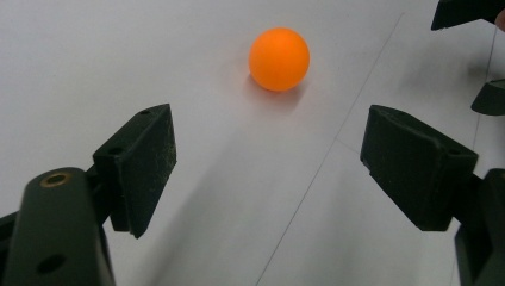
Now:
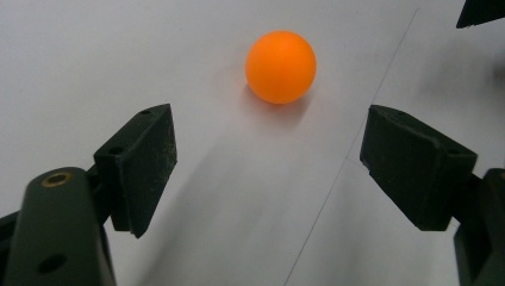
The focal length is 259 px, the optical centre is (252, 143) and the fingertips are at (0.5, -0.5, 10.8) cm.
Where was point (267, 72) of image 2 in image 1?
[268, 63]
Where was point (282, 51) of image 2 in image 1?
[281, 46]
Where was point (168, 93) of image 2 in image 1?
[175, 86]
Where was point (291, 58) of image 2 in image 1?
[288, 52]
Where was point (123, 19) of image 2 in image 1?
[134, 19]
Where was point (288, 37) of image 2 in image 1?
[286, 33]
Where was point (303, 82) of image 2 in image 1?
[298, 73]
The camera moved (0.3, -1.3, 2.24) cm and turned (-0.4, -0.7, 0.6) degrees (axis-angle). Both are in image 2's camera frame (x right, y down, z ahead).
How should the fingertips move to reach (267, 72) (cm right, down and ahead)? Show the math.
Same point in image 1: (268, 63)
Lens distortion: small
Corrected for the turn = (268, 63) rotated by (0.4, 0.7, -0.6) degrees = (270, 61)
Shift in y = 61 - 72 = -11 px
Pixels from centre = 61 - 143 = -82 px
Depth = (focal length * move down - pixels from centre * move ahead) / shift = (259 * (-1.3) - (-82) * 2.24) / (-11) = (-336.7 - (-183.68)) / (-11) = -153.02 / (-11) = 13.9 cm
Right of the camera = (x - centre x) * depth / focal length = (267 - 252) * 13.9 / 259 = 0.8 cm
Down from the camera = (y - centre y) * depth / focal length = (72 - 143) * 13.9 / 259 = -3.8 cm
From the fingertips = (right, down, depth) - fingertips = (0.8, -3.8, 13.9) - (0.5, -0.5, 10.8) = (0.3, -3.3, 3.1) cm
Would the fingertips close on that exact spot? no
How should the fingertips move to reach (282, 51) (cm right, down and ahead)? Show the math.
Same point in image 1: (281, 46)
Lens distortion: small
Corrected for the turn = (281, 46) rotated by (0.4, 0.7, -0.6) degrees = (283, 43)
Shift in y = 43 - 51 = -8 px, too small to triangulate
Depth by eye ≈ 13.0 cm
Right of the camera = (x - centre x) * depth / focal length = (282 - 252) * 13.0 / 259 = 1.5 cm
Down from the camera = (y - centre y) * depth / focal length = (51 - 143) * 13.0 / 259 = -4.6 cm
From the fingertips = (right, down, depth) - fingertips = (1.5, -4.6, 13.0) - (0.5, -0.5, 10.8) = (1.0, -4.1, 2.2) cm
Would the fingertips close on that exact spot? no
